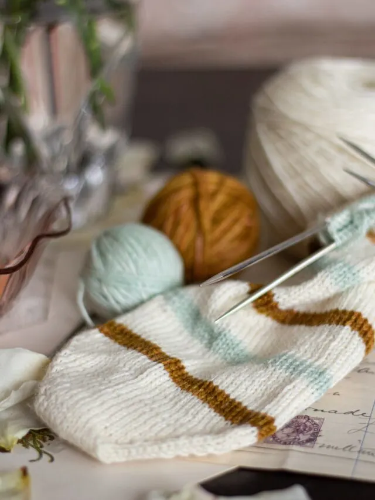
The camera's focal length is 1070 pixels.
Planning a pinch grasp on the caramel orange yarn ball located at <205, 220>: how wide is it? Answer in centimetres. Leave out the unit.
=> 5.5
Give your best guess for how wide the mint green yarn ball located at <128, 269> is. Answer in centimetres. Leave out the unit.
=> 5.1
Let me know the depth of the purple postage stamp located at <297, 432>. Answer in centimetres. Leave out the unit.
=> 43.5
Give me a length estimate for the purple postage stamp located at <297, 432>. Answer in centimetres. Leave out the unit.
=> 2.5
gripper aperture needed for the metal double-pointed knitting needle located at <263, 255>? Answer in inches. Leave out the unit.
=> 0.1
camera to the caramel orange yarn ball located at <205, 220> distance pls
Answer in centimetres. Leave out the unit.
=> 52.8
